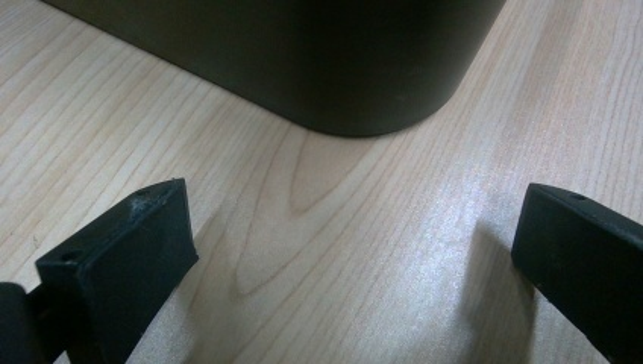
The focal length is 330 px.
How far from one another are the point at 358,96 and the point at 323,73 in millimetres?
12

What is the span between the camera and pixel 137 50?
0.417ft

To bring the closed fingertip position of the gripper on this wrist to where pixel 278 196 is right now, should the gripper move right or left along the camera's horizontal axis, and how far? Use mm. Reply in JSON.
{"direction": "left", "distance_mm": 24}

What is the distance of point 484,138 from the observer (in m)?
0.111

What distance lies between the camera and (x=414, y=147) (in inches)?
4.30

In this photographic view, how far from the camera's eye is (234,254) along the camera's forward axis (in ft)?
0.309

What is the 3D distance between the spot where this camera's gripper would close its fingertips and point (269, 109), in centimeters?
4.3

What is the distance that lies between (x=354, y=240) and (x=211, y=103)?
0.227ft

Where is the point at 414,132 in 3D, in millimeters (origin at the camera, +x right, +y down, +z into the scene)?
(32, -17, 112)

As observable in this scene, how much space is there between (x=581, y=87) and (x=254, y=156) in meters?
0.122

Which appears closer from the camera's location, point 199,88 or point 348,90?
point 348,90

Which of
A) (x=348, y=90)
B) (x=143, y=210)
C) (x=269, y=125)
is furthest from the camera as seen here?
(x=269, y=125)

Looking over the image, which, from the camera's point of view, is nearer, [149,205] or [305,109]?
[149,205]

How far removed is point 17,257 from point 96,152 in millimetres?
37

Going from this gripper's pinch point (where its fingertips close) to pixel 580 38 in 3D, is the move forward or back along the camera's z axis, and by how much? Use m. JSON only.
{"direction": "forward", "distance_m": 0.018}

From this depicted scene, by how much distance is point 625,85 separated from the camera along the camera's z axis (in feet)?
0.395

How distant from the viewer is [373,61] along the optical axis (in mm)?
81

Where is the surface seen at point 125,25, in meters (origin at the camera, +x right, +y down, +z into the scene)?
(-0.071, -0.057, 0.118)

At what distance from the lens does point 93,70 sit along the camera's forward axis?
12.3 centimetres

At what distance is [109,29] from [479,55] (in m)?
0.144

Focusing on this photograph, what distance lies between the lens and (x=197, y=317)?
3.42 inches

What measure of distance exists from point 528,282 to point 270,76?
0.094 m

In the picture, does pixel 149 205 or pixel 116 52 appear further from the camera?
pixel 116 52

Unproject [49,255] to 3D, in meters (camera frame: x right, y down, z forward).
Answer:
(-0.044, 0.012, 0.053)

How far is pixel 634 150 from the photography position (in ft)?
0.356

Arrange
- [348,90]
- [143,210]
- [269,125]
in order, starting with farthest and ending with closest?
[269,125]
[348,90]
[143,210]

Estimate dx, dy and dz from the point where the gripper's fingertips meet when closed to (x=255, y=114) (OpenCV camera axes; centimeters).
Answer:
(-3.3, -3.0, 0.2)
